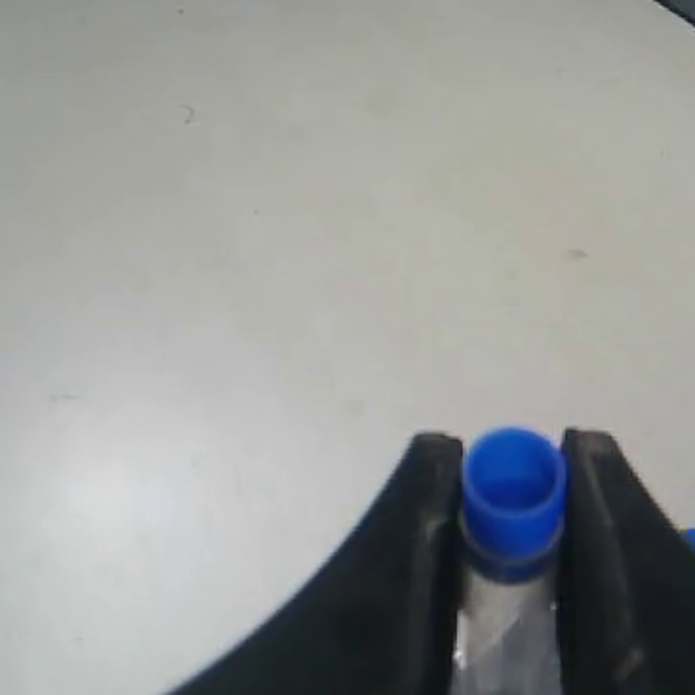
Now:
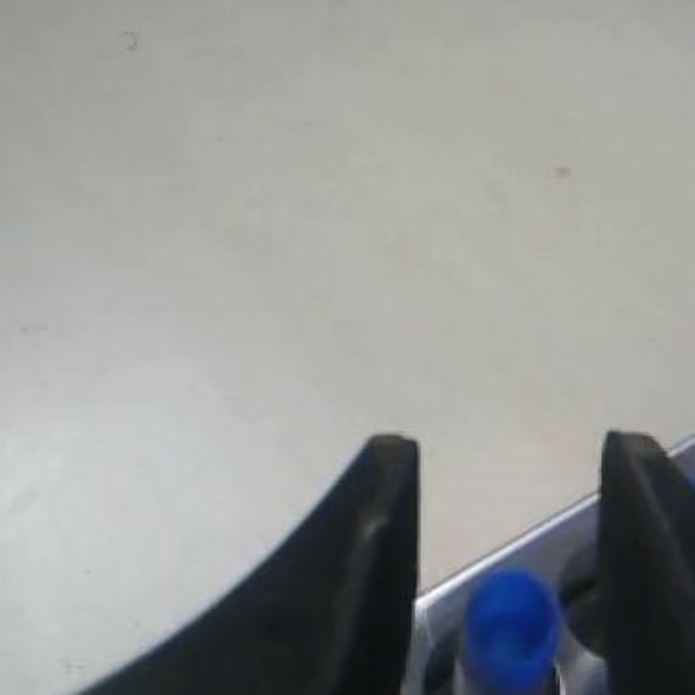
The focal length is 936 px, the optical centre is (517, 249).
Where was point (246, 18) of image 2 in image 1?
[296, 90]
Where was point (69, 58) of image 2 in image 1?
[129, 128]
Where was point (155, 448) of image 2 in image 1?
[155, 520]
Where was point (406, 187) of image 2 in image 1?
[423, 265]
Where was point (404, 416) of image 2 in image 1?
hidden
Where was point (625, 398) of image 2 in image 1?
hidden
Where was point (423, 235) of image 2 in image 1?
[433, 315]
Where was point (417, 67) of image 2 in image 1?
[451, 142]
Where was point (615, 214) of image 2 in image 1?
[624, 299]
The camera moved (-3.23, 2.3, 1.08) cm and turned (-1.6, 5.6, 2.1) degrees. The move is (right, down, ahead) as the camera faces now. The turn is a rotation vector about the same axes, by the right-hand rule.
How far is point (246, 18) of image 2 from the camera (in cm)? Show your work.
Same point in image 1: (296, 90)
Lens distortion: small
Corrected for the turn = (296, 90) rotated by (1.6, -5.6, -2.1) degrees = (189, 68)
Shift in x = 189 - 246 = -57 px
Pixels from centre = 189 - 517 = -328 px
Depth = (focal length × move right - pixels from centre × move ahead) / shift = (936 × (-3.23) - (-328) × 1.08) / (-57) = (-3023.28 - (-354.24)) / (-57) = -2669.04 / (-57) = 46.8 cm
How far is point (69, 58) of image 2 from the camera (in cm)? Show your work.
Same point in image 1: (129, 128)
Lens distortion: small
Corrected for the turn = (129, 128) rotated by (1.6, -5.6, -2.1) degrees = (10, 112)
Shift in x = 10 - 69 = -59 px
Pixels from centre = 10 - 517 = -507 px
Depth = (focal length × move right - pixels from centre × move ahead) / shift = (936 × (-3.23) - (-507) × 1.08) / (-59) = (-3023.28 - (-547.56)) / (-59) = -2475.72 / (-59) = 42.0 cm
